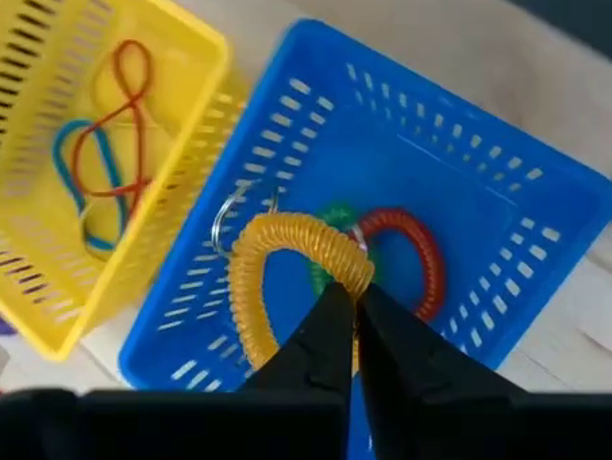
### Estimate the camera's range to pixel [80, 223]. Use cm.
roughly 24.1 cm

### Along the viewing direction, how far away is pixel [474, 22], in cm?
roughly 17.8 cm

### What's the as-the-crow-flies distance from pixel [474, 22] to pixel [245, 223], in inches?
roughly 5.0 in

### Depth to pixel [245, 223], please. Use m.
roughly 0.189 m

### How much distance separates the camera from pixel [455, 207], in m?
roughly 0.184 m

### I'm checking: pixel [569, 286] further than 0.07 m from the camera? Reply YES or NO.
YES

